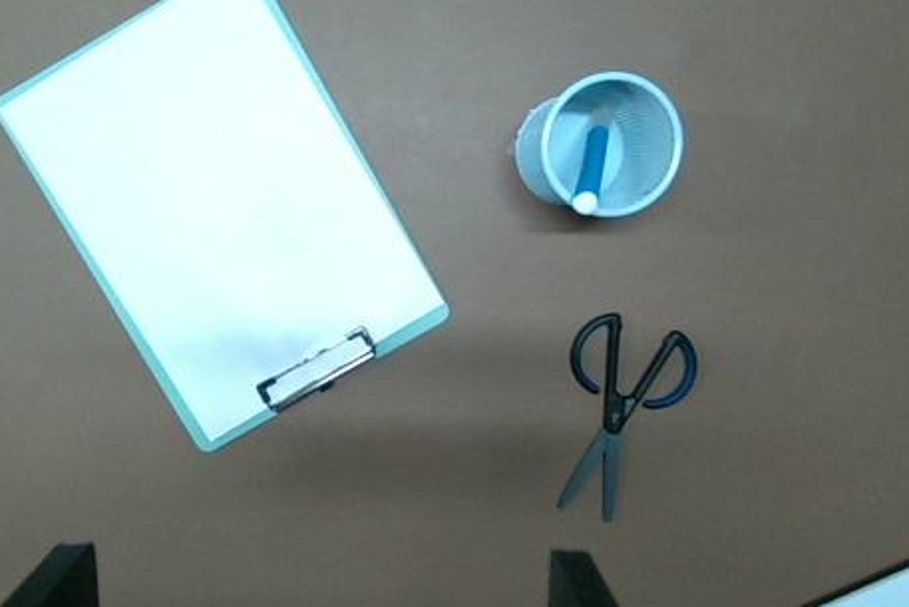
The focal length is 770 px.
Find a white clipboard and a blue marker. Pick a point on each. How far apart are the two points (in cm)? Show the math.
White clipboard: pixel (191, 154), depth ≈ 57.4 cm
Blue marker: pixel (585, 196), depth ≈ 46.6 cm
Gap in the image plane ≈ 26.8 cm
Depth gap = 57.4 - 46.6 = 10.8 cm
Straight-line distance = sqrt(gap in the image plane^2 + depth gap^2) = sqrt(26.8^2 + 10.8^2) = 28.9 cm
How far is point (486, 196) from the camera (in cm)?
58.0
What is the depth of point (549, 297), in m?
0.588
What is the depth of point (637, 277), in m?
0.586
